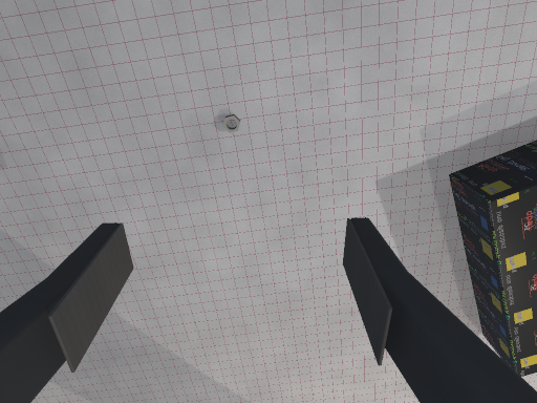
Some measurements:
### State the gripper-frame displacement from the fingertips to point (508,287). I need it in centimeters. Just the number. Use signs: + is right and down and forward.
16.8, 8.8, 8.1

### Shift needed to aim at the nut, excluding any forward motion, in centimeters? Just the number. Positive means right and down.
-1.3, -0.8

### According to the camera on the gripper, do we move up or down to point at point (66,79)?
up

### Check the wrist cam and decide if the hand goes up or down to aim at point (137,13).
up

